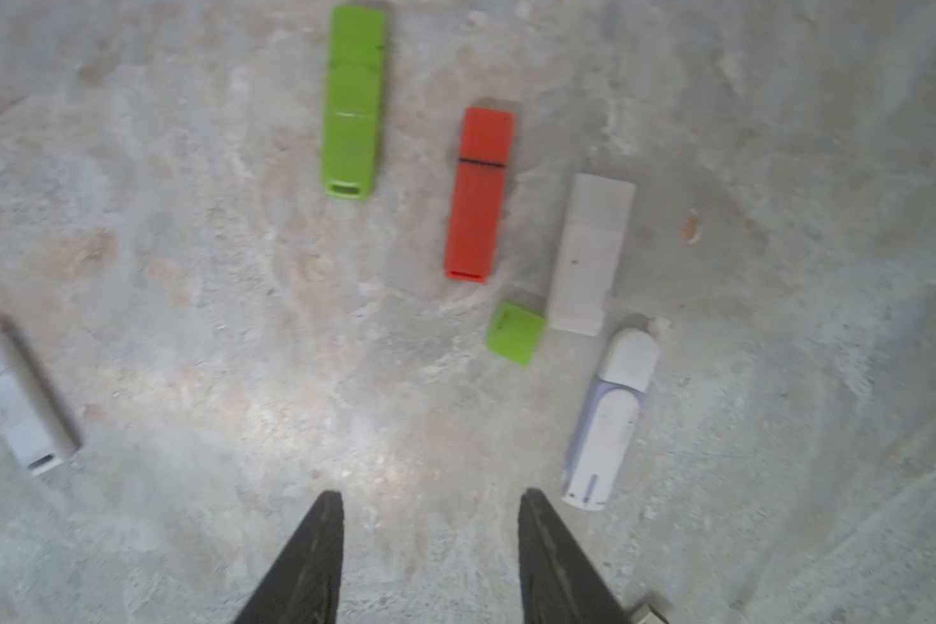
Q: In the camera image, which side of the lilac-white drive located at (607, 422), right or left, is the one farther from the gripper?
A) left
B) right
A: B
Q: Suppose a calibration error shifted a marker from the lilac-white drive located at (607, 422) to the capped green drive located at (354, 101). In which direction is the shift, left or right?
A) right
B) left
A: B
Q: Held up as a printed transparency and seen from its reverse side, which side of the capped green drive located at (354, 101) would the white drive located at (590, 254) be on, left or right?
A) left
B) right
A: A
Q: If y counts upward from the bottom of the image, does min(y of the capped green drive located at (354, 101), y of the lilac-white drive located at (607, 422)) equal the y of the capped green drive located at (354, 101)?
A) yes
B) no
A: B
